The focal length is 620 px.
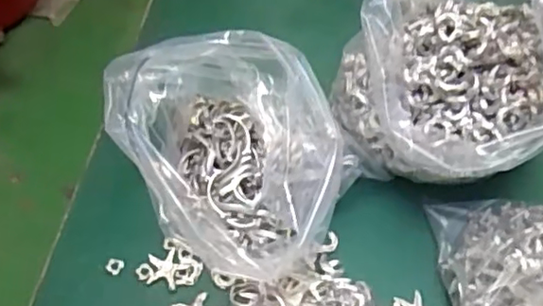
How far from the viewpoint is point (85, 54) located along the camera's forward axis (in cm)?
141.8

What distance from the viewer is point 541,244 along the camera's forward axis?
0.37 m

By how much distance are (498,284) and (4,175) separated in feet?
3.61

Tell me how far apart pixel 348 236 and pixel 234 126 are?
0.11 meters

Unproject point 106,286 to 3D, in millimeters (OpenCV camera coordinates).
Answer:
(-105, 84, 388)

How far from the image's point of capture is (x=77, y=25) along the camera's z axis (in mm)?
1460

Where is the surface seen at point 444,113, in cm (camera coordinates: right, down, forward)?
(10.9, -2.5, 40.4)

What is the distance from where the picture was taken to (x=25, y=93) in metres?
1.39

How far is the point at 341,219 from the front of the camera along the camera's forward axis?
1.431 feet

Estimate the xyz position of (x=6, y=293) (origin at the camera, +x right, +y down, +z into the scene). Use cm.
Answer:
(-48.8, 25.6, 111.0)

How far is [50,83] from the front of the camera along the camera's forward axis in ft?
4.61

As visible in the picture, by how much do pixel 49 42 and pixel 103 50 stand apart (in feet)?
0.46

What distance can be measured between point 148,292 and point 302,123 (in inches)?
5.66

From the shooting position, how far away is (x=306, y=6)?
1.883ft

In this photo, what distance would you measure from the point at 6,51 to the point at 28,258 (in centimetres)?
54.7

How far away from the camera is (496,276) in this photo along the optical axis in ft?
1.20

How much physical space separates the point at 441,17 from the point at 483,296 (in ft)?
0.56

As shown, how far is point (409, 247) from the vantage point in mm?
430
